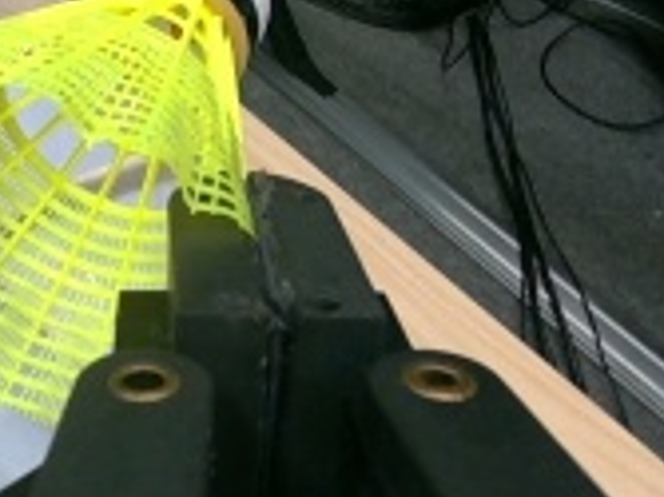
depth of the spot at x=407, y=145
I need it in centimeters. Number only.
147
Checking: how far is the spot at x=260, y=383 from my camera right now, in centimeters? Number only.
8
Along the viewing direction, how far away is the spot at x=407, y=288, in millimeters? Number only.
475
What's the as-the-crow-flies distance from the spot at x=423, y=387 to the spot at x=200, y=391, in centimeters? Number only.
2
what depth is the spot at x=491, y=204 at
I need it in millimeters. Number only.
1431
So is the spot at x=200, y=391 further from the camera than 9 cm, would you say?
No
